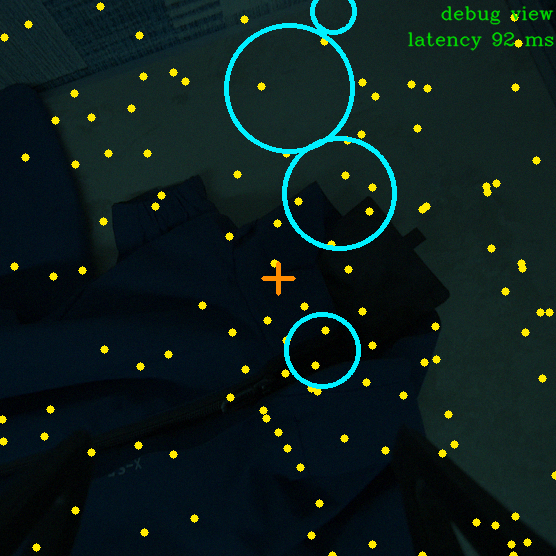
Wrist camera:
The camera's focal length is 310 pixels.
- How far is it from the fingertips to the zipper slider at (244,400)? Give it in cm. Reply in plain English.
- 12 centimeters away.
